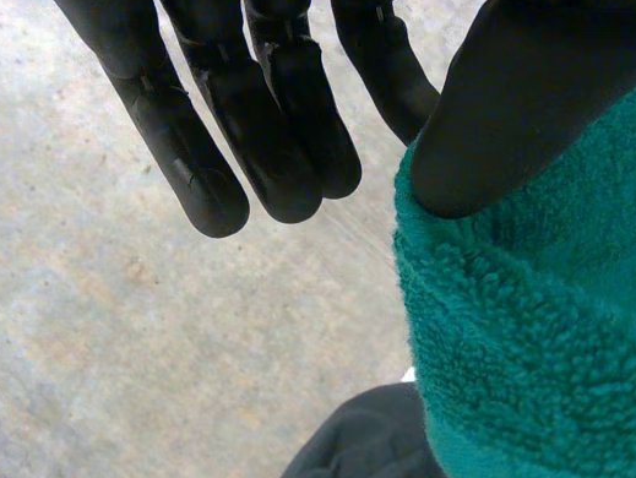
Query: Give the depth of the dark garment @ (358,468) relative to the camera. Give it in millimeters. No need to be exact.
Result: 331 mm
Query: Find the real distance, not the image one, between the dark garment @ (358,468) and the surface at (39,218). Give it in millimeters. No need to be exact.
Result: 558 mm
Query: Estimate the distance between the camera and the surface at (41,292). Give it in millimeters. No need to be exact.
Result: 665 mm
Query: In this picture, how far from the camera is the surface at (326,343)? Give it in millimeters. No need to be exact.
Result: 726 mm
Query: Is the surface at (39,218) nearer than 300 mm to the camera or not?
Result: no
